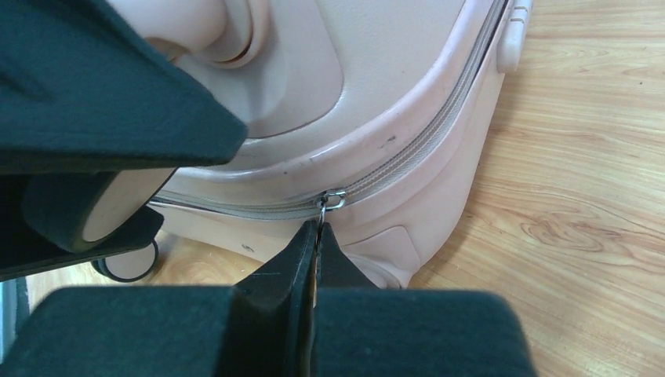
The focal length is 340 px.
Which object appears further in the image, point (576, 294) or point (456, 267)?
point (456, 267)

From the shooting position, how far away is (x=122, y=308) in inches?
1.28

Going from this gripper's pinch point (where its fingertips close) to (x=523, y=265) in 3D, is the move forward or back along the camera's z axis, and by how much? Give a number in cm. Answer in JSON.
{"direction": "forward", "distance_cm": 6.9}

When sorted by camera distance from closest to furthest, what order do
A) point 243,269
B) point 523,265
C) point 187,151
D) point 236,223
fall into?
point 187,151 < point 236,223 < point 523,265 < point 243,269

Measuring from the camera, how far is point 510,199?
0.823ft

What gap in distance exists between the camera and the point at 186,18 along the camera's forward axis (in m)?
0.083

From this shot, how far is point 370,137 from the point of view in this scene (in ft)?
0.407

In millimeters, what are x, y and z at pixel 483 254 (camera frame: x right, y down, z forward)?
(107, 47, 233)

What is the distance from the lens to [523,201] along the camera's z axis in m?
0.246

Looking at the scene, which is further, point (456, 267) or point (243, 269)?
point (243, 269)

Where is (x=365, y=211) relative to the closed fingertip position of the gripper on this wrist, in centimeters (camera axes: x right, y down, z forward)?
(2.2, -0.8, 0.3)

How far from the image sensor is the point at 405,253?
194mm

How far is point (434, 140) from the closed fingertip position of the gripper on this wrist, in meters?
0.066

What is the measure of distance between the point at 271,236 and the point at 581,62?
32.5cm

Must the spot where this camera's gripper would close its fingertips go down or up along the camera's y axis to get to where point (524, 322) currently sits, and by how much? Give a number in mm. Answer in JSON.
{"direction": "down", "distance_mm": 61}

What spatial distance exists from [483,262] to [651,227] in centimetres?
9.7

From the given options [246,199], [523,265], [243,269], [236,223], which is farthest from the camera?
[243,269]

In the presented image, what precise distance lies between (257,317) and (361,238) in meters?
0.131

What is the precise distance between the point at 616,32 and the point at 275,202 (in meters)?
0.373

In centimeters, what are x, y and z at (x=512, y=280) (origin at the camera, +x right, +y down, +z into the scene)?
(11.8, 6.0, 21.5)

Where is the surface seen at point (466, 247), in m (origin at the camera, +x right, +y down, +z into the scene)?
(0.098, 0.043, 0.242)

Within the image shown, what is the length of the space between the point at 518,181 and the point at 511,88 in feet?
0.379

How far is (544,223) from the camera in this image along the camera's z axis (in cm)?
23.0

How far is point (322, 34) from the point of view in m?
0.107

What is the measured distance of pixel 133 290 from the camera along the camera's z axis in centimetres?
3.4

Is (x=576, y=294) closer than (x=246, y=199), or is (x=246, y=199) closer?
(x=246, y=199)

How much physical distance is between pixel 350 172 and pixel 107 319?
107 mm
